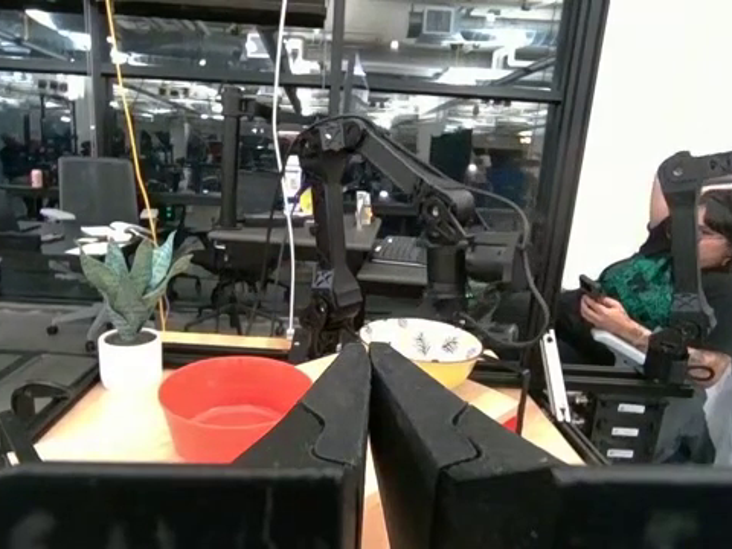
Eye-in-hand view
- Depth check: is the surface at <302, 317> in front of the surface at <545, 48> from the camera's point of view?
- yes
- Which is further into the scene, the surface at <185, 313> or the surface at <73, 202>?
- the surface at <185, 313>
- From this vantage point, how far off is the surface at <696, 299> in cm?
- 85 cm
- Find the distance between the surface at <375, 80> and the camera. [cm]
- 353 cm
